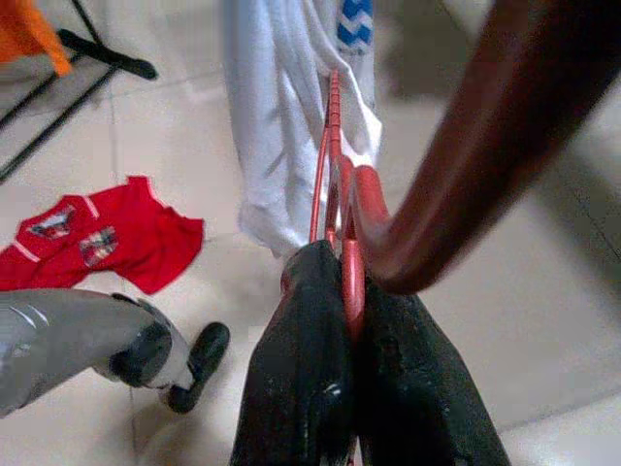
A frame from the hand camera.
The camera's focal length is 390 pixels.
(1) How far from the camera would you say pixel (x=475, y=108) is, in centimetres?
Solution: ~5.4 cm
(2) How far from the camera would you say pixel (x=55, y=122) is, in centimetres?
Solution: ~107.0 cm
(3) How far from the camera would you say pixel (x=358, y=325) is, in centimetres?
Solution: ~6.7 cm
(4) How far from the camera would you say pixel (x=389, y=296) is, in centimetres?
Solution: ~6.8 cm
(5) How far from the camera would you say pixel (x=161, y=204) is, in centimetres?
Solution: ~93.1 cm
